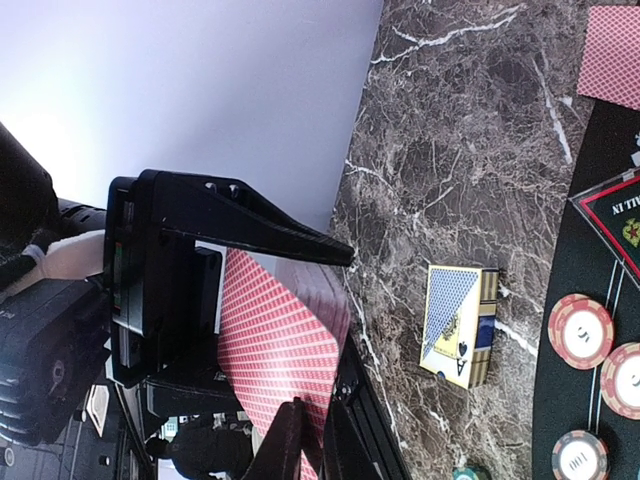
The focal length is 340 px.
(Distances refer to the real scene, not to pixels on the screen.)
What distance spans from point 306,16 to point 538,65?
0.377m

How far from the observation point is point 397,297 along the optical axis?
362mm

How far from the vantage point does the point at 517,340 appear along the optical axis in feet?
0.659

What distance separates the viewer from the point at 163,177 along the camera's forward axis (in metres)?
0.119

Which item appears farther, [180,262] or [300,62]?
[300,62]

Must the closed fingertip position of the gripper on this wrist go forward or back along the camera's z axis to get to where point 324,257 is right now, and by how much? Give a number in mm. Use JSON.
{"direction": "forward", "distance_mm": 35}

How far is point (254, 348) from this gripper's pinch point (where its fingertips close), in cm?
3.5

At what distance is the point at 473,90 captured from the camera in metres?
0.253

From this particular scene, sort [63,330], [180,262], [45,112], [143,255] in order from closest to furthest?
[63,330] → [143,255] → [180,262] → [45,112]

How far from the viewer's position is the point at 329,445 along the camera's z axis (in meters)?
0.071

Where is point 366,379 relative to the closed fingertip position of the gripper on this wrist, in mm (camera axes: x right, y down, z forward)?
(71, 126, 318)

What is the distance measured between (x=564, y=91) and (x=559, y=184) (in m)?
0.063

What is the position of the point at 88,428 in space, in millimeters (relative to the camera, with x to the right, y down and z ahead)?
(-3189, 2691, 3682)

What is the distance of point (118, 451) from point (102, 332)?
18.348ft

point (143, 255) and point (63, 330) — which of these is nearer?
point (63, 330)

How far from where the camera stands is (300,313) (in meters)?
0.094

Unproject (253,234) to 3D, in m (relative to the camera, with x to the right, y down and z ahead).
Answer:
(-0.021, -0.002, 0.124)

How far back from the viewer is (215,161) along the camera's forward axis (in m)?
0.531

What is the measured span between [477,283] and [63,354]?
23.9 cm

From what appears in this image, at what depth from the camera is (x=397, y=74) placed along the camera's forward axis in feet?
1.246

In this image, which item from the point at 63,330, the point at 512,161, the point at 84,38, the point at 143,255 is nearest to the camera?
the point at 63,330

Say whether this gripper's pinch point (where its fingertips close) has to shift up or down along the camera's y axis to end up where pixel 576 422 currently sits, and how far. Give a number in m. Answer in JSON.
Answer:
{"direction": "down", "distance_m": 0.055}

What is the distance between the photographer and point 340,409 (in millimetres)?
84

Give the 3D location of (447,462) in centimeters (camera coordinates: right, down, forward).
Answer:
(12.2, 19.7, 24.4)

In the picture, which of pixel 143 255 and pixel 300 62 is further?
pixel 300 62

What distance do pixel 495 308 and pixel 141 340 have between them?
0.231m

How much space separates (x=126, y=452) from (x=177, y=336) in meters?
5.594
